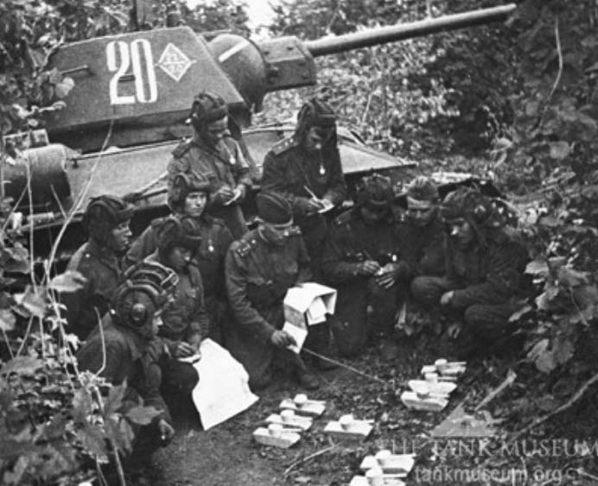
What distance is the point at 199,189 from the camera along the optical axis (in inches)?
323

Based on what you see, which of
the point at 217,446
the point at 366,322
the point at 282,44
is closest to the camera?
the point at 217,446

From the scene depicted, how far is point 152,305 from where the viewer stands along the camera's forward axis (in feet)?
21.5

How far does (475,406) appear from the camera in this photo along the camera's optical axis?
289 inches

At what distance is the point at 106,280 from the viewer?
7676mm

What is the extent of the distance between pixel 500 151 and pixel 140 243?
8.72 feet

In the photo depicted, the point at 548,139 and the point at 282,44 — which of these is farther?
the point at 282,44

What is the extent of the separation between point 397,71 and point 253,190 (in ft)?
21.9

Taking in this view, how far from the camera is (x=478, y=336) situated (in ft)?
26.7

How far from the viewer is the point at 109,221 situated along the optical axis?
7629mm

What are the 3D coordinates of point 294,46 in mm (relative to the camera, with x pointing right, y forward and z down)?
(-40, 10633, -1644)

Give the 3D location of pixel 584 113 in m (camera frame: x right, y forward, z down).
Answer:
(1.37, 6.11, -0.62)

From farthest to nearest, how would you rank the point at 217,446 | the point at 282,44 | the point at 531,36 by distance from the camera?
the point at 282,44, the point at 217,446, the point at 531,36

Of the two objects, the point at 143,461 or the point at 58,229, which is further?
the point at 58,229

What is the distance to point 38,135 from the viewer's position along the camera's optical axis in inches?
332

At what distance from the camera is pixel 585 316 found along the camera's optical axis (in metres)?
6.09

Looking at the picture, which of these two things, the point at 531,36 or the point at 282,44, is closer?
the point at 531,36

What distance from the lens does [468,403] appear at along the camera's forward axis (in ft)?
24.3

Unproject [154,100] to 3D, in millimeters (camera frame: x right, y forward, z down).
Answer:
(-1076, 9469, -1059)

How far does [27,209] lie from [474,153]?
8836 mm

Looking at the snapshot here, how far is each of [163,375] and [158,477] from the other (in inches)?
28.5

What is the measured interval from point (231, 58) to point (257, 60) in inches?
9.5

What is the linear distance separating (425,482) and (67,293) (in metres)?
2.50
